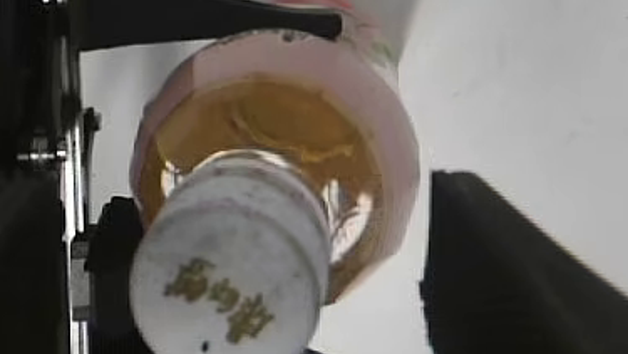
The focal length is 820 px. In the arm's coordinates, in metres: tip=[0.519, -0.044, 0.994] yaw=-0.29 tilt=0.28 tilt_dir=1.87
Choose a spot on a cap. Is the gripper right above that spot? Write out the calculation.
Cap: at (228, 269)
Going straight down, the gripper lands at: (244, 236)
Gap right in the image ≈ -0.001 m
Gap up in the image ≈ -0.002 m
Image right, in the arm's axes = (cos(yaw), sin(yaw)) = (cos(-0.29), sin(-0.29)) = (0.958, -0.286)
Image up, in the arm's axes = (-sin(yaw), cos(yaw)) = (0.286, 0.958)
Move = gap right × image right + gap up × image up = -0.001 × (0.958, -0.286) + (-0.002) × (0.286, 0.958) = (-0.002, -0.002) m
Goal = tip + move = (0.519, -0.044) + (-0.002, -0.002) = (0.517, -0.046) m
Distance to move = √((-0.002)² + (-0.002)²) = 0.003 m
Lined up (within 0.02 m)? 0.003 < 0.02, so yes
